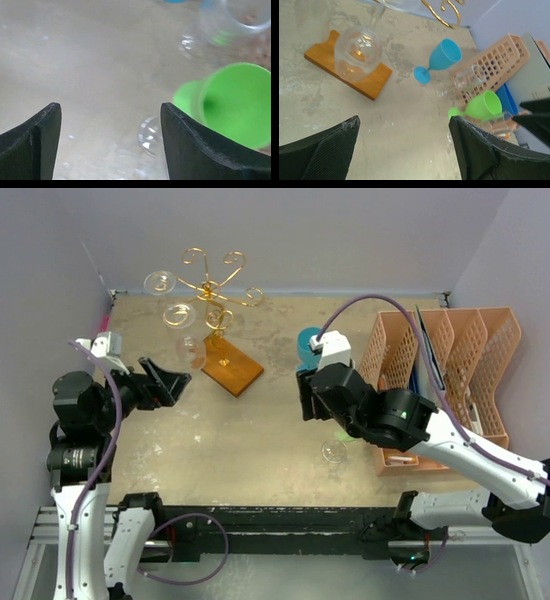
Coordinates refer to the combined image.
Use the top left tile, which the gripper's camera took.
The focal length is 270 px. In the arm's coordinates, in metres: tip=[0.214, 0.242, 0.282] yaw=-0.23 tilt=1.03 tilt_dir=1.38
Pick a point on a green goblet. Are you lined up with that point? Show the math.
Green goblet: at (241, 104)
Where the gripper would land if it went straight down: (123, 114)
Error right in the picture: about 0.139 m
Error up in the picture: about 0.010 m
Picture right, in the arm's axes = (cos(yaw), sin(yaw)) = (cos(-0.23), sin(-0.23)) = (0.974, -0.228)
Picture up, in the arm's axes = (-sin(yaw), cos(yaw)) = (0.228, 0.974)
Move = error right * picture right + error up * picture up = 0.139 * (0.974, -0.228) + 0.010 * (0.228, 0.974) = (0.138, -0.022) m
New position = tip + move = (0.214, 0.242) + (0.138, -0.022) = (0.352, 0.220) m
Length of the move = sqrt(0.138^2 + (-0.022)^2) = 0.140 m
Lined up (within 0.02 m)? 0.140 >= 0.02, so no
